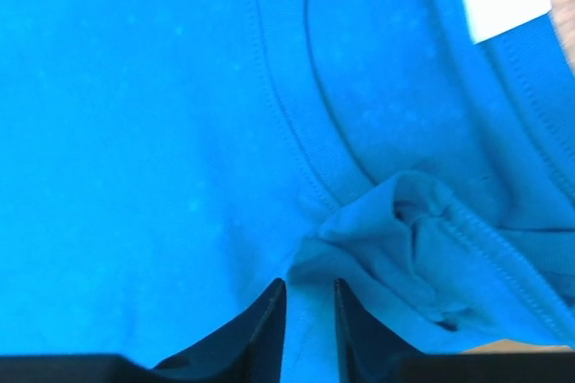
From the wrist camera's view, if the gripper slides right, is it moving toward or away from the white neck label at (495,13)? toward
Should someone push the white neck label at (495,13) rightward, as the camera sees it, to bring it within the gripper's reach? no
